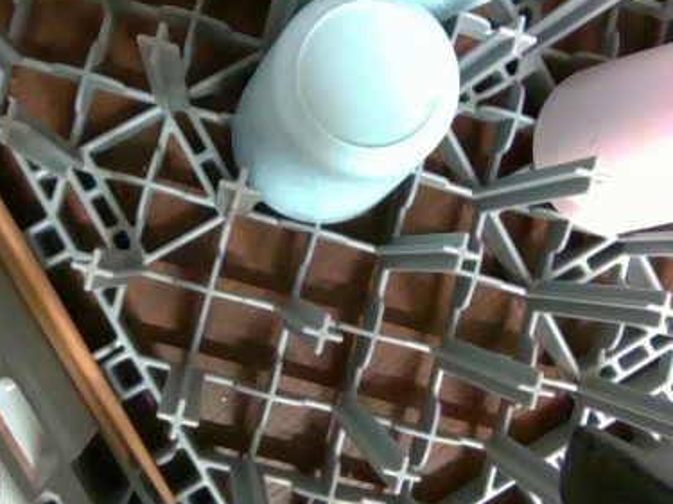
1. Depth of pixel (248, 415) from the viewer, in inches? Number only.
10.8
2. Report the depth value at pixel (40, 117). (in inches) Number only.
9.8
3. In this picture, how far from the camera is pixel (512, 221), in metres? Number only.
0.298
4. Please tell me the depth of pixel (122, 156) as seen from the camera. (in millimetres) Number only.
256
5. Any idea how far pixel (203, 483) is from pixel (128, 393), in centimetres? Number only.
5.3
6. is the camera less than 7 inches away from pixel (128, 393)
Nope.
